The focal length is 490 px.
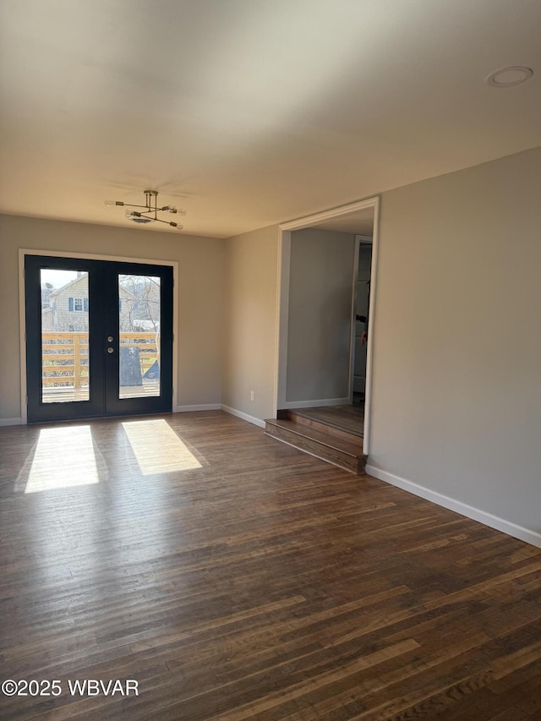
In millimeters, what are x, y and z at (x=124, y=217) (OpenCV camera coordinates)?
(-1748, -1712, 5816)

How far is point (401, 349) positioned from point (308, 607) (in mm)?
2409

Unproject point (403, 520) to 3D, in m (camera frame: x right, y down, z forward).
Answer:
(0.97, 1.17, 3.55)

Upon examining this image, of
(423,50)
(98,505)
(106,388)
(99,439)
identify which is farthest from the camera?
(106,388)

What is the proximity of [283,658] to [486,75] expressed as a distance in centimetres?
275

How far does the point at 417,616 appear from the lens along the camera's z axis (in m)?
2.40

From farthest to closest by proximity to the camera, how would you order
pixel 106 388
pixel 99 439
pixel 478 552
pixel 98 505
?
pixel 106 388 > pixel 99 439 > pixel 98 505 > pixel 478 552

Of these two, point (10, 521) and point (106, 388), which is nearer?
point (10, 521)

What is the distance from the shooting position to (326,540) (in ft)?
10.5

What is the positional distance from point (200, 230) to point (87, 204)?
1.72m

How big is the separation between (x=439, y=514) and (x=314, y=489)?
1.02 metres

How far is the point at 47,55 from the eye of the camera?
2.16m

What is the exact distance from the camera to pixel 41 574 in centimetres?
268

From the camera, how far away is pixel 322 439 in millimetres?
5156

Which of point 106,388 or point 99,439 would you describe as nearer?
point 99,439

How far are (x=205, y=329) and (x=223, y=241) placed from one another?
4.43ft

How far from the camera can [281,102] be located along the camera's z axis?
2.58 m

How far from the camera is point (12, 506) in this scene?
3574 millimetres

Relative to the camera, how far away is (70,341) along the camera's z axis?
6.32 meters

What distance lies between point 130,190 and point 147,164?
921mm

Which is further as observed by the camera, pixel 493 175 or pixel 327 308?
pixel 327 308

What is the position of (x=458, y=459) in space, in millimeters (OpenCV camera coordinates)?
(1440, 757, 3715)

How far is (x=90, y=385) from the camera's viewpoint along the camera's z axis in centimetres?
648
